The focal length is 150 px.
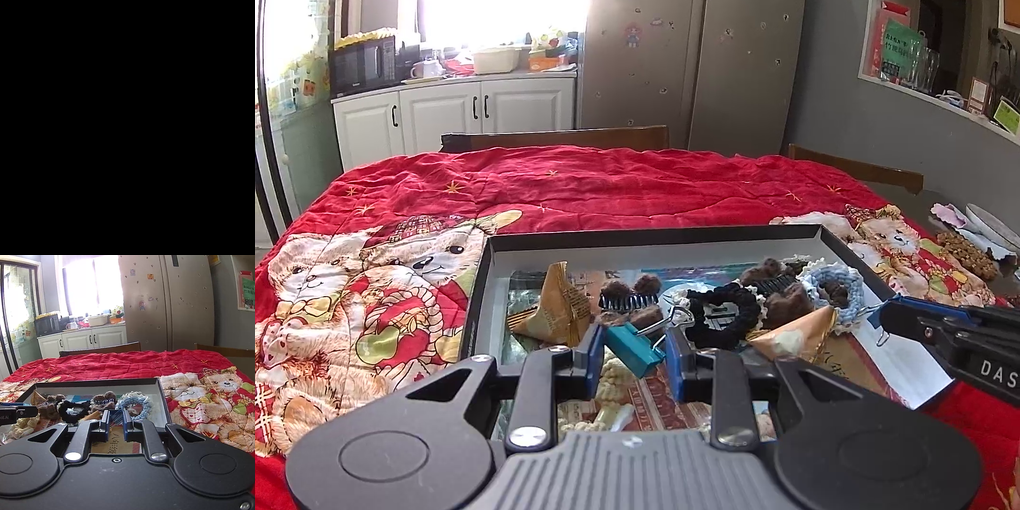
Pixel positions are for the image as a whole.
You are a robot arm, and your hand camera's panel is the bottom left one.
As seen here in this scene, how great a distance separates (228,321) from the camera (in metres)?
1.024

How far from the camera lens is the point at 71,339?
1.790 m

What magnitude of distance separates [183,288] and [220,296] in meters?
0.390

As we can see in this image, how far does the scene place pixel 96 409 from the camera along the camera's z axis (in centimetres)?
23.9

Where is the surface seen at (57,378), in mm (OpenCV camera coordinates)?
(-227, -12, 441)

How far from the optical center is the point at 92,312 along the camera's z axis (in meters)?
1.986

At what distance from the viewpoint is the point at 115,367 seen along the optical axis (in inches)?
18.76

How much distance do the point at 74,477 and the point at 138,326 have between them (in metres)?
1.390

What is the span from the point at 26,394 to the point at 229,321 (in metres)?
1.498

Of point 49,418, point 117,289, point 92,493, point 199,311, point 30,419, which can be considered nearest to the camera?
point 92,493

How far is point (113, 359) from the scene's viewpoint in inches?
21.42

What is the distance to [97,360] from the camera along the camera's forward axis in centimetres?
55.3

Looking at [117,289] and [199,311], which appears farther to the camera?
[117,289]

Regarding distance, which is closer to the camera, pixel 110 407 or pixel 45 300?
pixel 110 407

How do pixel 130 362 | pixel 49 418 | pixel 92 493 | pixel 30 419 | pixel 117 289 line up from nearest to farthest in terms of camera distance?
pixel 92 493 → pixel 30 419 → pixel 49 418 → pixel 130 362 → pixel 117 289

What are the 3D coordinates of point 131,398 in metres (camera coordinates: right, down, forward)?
(0.007, 0.028, 0.253)

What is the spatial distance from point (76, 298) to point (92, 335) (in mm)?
850

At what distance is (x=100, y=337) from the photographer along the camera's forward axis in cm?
174.6

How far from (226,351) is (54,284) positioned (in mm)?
2479

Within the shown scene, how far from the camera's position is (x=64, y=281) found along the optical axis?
5.924ft

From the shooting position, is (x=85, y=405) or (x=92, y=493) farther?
(x=85, y=405)

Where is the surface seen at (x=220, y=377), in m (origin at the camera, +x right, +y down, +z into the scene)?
(0.266, -0.013, 0.355)

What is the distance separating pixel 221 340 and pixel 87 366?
4.447ft
